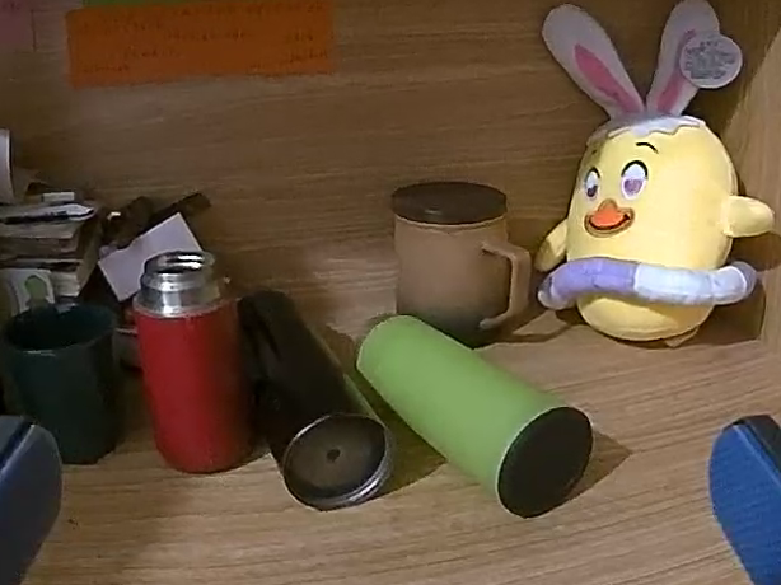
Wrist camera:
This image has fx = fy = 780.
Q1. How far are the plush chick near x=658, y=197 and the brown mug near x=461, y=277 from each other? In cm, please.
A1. around 16.0cm

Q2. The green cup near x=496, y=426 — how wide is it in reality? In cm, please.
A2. around 5.9cm

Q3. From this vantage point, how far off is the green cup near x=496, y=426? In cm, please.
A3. around 39.4cm

